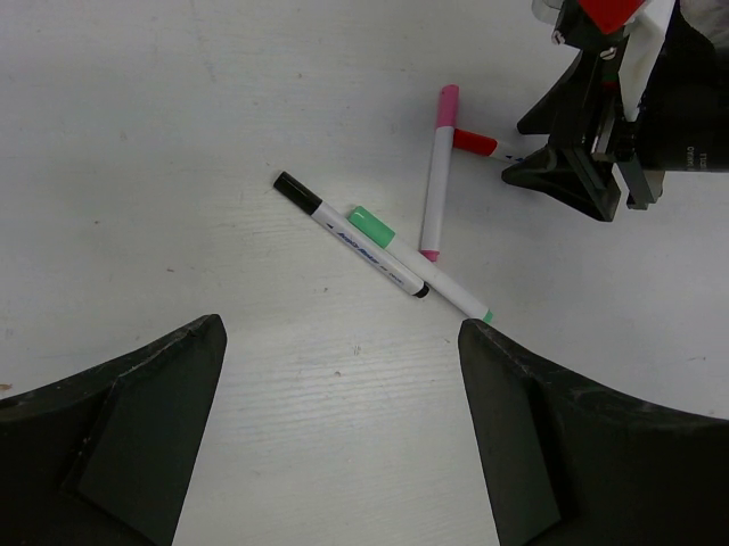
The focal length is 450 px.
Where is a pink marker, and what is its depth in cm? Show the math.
Pixel: (449, 96)
Edge pixels: (428, 258), (450, 85)
Apparent size = √((450 - 428)² + (258 - 85)²) = 174 px
Actual size ≈ 12.1 cm
Distance = focal length · actual size / apparent size = 450 · 12.1 / 174 = 31.3 cm
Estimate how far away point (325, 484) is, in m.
0.290
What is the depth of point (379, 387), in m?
0.301
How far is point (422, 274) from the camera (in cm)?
30.0
